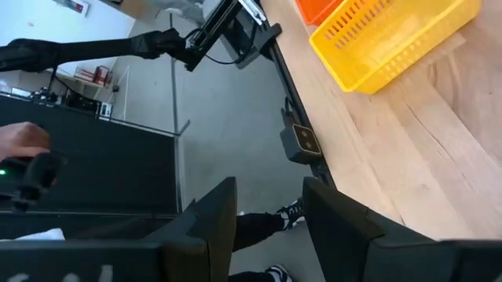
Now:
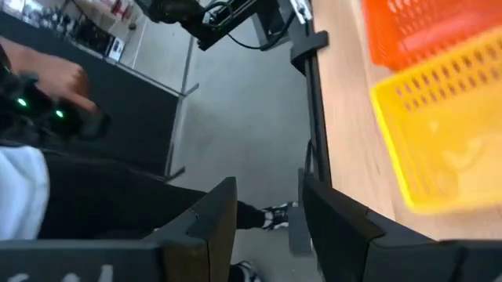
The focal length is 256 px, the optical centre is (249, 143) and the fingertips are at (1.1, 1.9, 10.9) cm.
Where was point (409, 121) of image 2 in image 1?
[342, 55]
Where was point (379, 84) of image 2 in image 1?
[313, 34]
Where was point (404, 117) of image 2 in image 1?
[338, 53]
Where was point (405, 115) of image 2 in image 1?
[338, 52]
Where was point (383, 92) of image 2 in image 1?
[317, 39]
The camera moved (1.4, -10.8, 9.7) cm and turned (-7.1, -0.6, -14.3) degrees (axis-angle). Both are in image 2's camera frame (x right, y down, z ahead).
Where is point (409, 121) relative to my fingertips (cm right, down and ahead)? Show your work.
Same point in image 1: (342, 55)
Lens distortion: small
With the camera's turn undone = (342, 55) rotated by (7.1, 0.6, 14.3) degrees = (373, 46)
Disparity in y = 46 - 121 = -75 px
Pixels from centre = 46 - 143 = -97 px
Depth = (focal length × move down - pixels from centre × move ahead) / disparity = (256 × (-10.8) - (-97) × 9.7) / (-75) = (-2764.8 - (-940.9)) / (-75) = -1823.9 / (-75) = 24.3 cm
Right of the camera ≈ 15.4 cm
Down from the camera ≈ -2.2 cm
Offset = (right, down, depth) - fingertips = (15.4, -2.2, 24.3) - (1.1, 1.9, 10.9) = (14.3, -4.1, 13.4) cm
Between the fingers? no
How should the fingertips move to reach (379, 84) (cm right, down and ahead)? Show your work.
Same point in image 1: (313, 34)
Lens distortion: small
With the camera's turn undone = (313, 34) rotated by (7.1, 0.6, 14.3) degrees = (350, 16)
Disparity in y = 16 - 84 = -68 px
Pixels from centre = 16 - 143 = -127 px
Depth = (focal length × move down - pixels from centre × move ahead) / disparity = (256 × (-10.8) - (-127) × 9.7) / (-68) = (-2764.8 - (-1231.9)) / (-68) = -1532.9 / (-68) = 22.5 cm
Right of the camera = (x - centre x) × depth / focal length = (379 - 249) × 22.5 / 256 = 11.4 cm
Down from the camera = (y - centre y) × depth / focal length = (84 - 143) × 22.5 / 256 = -5.2 cm
Offset = (right, down, depth) - fingertips = (11.4, -5.2, 22.5) - (1.1, 1.9, 10.9) = (10.3, -7.1, 11.6) cm
Between the fingers? no
